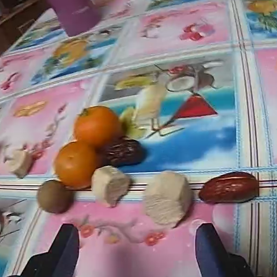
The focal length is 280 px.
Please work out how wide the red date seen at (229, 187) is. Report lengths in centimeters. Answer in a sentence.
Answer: The red date seen at (229, 187) is approximately 1.7 cm in width.
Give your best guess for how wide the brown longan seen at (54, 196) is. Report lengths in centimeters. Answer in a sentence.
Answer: The physical width of the brown longan seen at (54, 196) comes out to 2.5 cm.
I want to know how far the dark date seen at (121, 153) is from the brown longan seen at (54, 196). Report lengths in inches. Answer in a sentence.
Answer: The distance separating the dark date seen at (121, 153) and the brown longan seen at (54, 196) is roughly 2.1 in.
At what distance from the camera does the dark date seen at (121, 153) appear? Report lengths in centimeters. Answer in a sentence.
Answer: The dark date seen at (121, 153) appears at a camera distance of 18.6 cm.
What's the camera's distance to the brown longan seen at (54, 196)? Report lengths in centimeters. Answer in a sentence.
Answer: The camera sees the brown longan seen at (54, 196) at a depth of 18.0 cm.
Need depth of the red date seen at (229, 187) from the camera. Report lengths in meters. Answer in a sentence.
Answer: From the lens, the red date seen at (229, 187) is about 0.138 m away.
